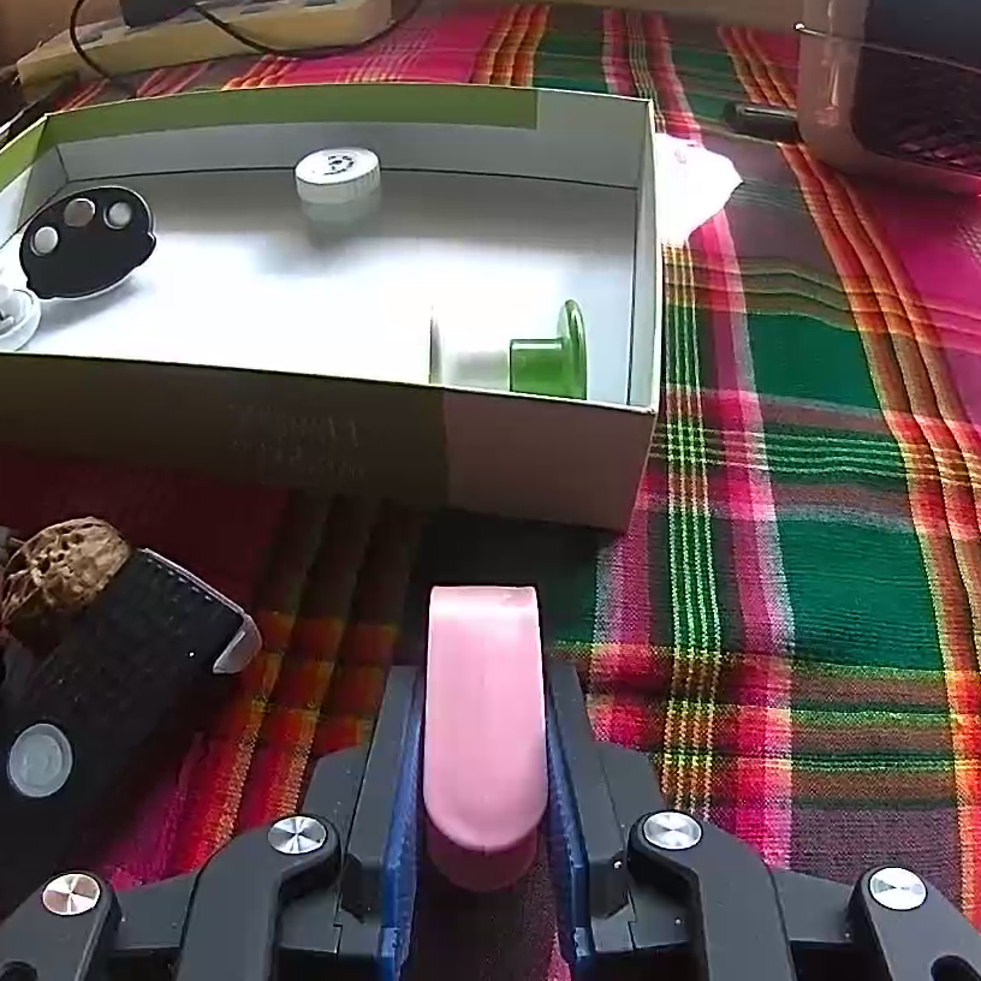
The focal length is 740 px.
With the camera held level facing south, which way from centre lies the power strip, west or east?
East.
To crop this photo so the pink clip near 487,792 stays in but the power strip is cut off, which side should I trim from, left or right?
Left.
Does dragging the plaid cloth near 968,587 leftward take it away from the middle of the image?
No.
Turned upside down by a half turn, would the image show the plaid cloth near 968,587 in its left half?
Yes.
